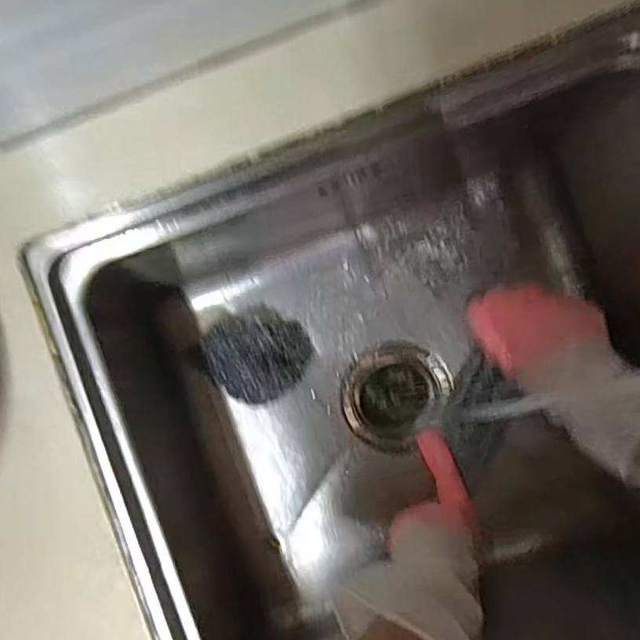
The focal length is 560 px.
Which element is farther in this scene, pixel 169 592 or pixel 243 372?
pixel 243 372

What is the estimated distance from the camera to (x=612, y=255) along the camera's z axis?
1.745 ft

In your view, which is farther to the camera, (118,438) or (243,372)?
(243,372)

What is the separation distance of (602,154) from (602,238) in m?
0.075

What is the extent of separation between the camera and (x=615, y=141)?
48.5cm

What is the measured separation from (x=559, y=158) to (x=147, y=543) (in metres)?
0.488

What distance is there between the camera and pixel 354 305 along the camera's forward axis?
23.05 inches

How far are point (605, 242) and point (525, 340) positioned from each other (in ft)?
0.366

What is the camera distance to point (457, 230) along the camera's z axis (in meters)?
0.584

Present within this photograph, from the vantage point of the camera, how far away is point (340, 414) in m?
0.582

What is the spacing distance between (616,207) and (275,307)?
0.310 m

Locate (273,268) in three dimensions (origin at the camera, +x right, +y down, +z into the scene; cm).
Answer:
(-4.9, -5.2, 57.5)

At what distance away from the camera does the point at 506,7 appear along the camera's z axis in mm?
430

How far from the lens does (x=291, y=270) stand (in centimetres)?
57.8

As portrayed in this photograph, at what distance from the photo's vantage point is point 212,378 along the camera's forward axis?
1.825 ft

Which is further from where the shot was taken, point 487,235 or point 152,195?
point 487,235

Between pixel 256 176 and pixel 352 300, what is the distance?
8.71 inches

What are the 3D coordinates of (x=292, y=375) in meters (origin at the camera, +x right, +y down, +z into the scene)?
(-0.028, 0.054, 0.541)

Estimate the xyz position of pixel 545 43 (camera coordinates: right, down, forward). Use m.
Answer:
(0.146, -0.181, 0.401)

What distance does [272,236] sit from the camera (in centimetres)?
57.1

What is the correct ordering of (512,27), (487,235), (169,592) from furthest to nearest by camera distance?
(487,235) > (512,27) > (169,592)

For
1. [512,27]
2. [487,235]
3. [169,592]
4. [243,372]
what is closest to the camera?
[169,592]

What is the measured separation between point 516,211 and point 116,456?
17.41 inches
